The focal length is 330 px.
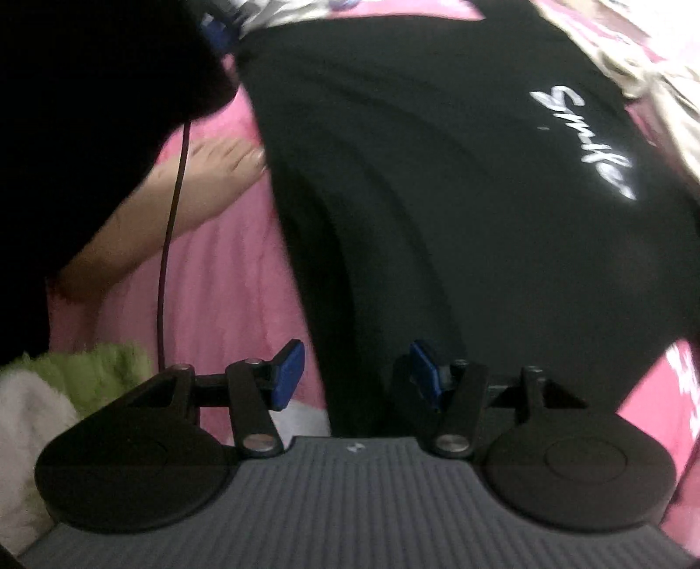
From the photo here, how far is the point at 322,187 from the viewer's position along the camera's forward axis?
221 millimetres

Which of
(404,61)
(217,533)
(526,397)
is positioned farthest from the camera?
(404,61)

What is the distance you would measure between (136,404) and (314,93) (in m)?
0.283

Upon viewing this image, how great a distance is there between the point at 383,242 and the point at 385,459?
6.45 inches

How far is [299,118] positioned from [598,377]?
315mm

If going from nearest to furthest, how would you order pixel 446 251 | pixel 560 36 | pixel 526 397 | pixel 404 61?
pixel 526 397, pixel 446 251, pixel 404 61, pixel 560 36

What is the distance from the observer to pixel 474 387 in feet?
0.264

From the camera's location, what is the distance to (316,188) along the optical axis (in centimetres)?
22.1

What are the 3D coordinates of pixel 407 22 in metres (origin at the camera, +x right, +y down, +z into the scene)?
(0.068, -0.344, 0.335)

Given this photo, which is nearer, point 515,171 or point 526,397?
point 526,397

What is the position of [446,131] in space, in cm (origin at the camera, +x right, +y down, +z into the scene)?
(7.7, -12.7, 25.3)

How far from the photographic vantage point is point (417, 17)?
0.347m

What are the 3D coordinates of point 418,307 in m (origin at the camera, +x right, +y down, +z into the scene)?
(0.038, 0.016, 0.193)

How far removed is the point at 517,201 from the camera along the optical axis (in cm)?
23.3

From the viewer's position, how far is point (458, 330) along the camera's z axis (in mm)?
191

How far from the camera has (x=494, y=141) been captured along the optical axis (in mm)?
256

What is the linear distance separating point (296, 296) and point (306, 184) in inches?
3.28

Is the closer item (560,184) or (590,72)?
(560,184)

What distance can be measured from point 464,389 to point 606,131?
43.9 cm

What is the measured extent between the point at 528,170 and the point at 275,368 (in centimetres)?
26.3

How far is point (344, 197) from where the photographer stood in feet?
0.717

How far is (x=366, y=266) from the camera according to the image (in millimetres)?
200

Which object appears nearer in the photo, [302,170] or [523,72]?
[302,170]
